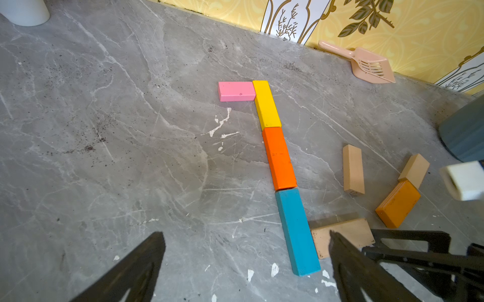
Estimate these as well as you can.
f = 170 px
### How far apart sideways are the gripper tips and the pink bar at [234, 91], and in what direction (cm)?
left by 1.4 cm

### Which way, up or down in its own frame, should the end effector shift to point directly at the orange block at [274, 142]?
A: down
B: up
A: down

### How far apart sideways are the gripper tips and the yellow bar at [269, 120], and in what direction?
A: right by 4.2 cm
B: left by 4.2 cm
A: right by 4.2 cm

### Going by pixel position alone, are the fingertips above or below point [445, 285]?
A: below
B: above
B: above

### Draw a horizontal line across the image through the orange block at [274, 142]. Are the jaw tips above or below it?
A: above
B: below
B: below

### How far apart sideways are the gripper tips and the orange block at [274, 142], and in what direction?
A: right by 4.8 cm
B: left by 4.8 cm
A: right by 4.8 cm

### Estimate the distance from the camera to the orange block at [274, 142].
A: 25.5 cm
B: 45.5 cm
A: 25.5 cm

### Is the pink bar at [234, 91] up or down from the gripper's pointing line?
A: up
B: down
A: up

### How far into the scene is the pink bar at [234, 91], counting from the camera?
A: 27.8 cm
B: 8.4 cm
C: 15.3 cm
A: 27.8 cm

